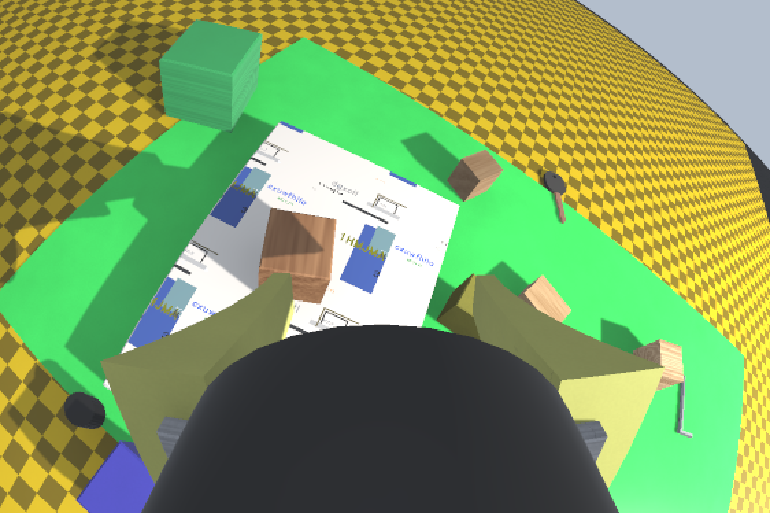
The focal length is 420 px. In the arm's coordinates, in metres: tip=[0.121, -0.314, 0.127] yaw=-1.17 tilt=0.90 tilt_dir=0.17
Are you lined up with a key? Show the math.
Key: at (558, 189)
Going straight down, the gripper lands at: (348, 339)
Offset right in the picture ≈ 0.185 m
Offset up in the picture ≈ 0.154 m
Picture right, in the arm's axes = (cos(yaw), sin(yaw)) = (cos(-1.17), sin(-1.17)) = (0.390, -0.921)
Picture up, in the arm's axes = (-sin(yaw), cos(yaw)) = (0.921, 0.390)
Move = offset right × picture right + offset up × picture up = 0.185 × (0.390, -0.921) + 0.154 × (0.921, 0.390) = (0.214, -0.110) m
New position = tip + move = (0.121, -0.314) + (0.214, -0.110) = (0.335, -0.424) m
Distance to move = √(0.214² + (-0.110)²) = 0.241 m
Lined up (within 0.02 m)? 0.241 ≥ 0.02, so no
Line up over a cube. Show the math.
Cube: at (299, 253)
Going straight down, the gripper lands at: (348, 339)
Offset right in the picture ≈ -0.031 m
Offset up in the picture ≈ 0.028 m
Picture right, in the arm's axes = (cos(yaw), sin(yaw)) = (cos(-1.17), sin(-1.17)) = (0.390, -0.921)
Picture up, in the arm's axes = (-sin(yaw), cos(yaw)) = (0.921, 0.390)
Move = offset right × picture right + offset up × picture up = -0.031 × (0.390, -0.921) + 0.028 × (0.921, 0.390) = (0.014, 0.039) m
New position = tip + move = (0.121, -0.314) + (0.014, 0.039) = (0.135, -0.275) m
Distance to move = √(0.014² + 0.039²) = 0.041 m
Lined up before the move (within 0.02 m)? 0.041 ≥ 0.02, so no
